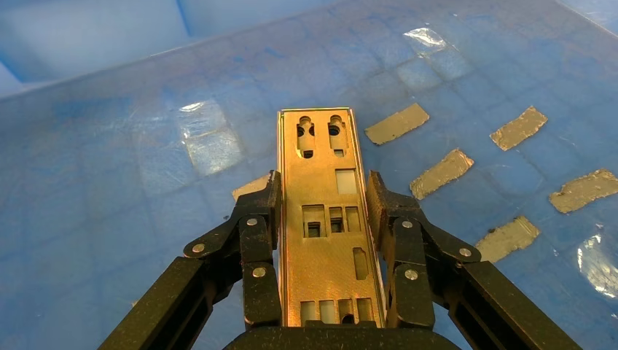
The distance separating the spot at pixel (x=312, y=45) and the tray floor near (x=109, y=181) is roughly 7.7 in.
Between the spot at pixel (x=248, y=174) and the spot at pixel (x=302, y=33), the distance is 6.0 in.
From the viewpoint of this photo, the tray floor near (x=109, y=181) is 8.6 in away.
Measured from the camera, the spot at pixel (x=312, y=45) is 11.0 in away.
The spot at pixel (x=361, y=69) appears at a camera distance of 10.4 in.
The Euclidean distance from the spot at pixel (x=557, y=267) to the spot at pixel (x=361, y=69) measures 7.6 in.
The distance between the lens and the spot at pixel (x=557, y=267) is 7.2 in.
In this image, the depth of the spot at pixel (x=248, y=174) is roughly 8.6 in.
